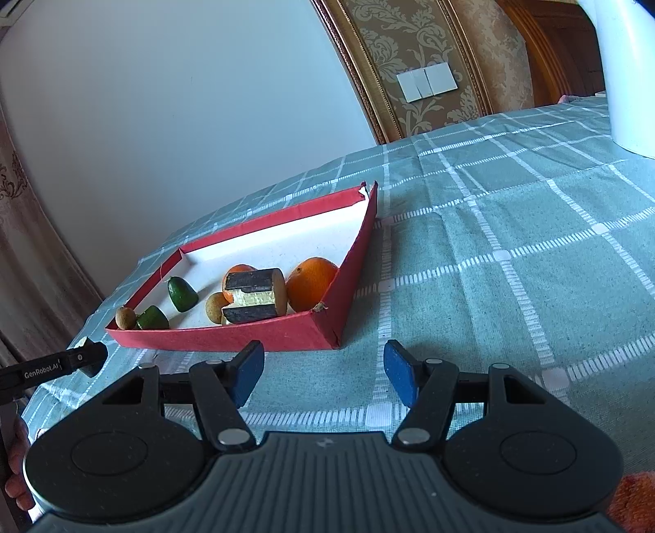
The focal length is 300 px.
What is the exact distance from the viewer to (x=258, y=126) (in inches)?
32.39

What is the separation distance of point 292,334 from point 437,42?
36.21 inches

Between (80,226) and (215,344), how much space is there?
1.131 metres

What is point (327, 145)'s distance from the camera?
2.810 ft

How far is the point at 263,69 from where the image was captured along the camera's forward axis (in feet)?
2.406

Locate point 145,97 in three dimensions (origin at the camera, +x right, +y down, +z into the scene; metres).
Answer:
(-0.577, -0.566, 0.748)

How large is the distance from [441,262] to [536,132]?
0.347 m

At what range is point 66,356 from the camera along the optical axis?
0.167 meters

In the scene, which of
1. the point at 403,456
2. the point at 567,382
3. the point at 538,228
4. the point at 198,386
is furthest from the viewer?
the point at 538,228

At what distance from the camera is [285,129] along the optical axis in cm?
83.0

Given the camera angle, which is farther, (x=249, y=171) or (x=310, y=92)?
(x=249, y=171)

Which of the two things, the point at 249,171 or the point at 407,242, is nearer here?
the point at 407,242

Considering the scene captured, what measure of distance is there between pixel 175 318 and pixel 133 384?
276mm

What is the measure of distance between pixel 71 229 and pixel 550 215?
1396 millimetres

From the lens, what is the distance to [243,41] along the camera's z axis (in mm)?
684

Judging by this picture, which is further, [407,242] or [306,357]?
[407,242]

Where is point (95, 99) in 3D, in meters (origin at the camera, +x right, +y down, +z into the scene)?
(-0.798, -0.605, 0.715)

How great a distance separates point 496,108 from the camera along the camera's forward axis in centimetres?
79.4

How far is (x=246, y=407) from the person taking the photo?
178 millimetres

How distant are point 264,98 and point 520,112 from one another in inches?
26.78

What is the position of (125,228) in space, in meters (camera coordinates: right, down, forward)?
(-0.731, -0.161, 0.951)

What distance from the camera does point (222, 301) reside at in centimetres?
25.7

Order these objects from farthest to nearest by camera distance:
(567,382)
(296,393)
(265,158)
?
1. (265,158)
2. (296,393)
3. (567,382)
